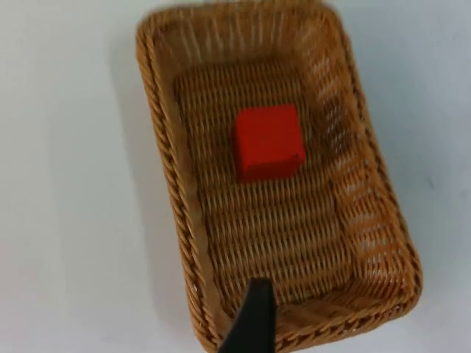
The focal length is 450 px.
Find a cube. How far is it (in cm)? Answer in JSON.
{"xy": [268, 142], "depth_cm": 37.1}
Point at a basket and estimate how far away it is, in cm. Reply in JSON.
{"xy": [162, 147], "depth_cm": 35.8}
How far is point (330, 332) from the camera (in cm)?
34.1
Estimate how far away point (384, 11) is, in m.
0.52
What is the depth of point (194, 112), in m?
0.43
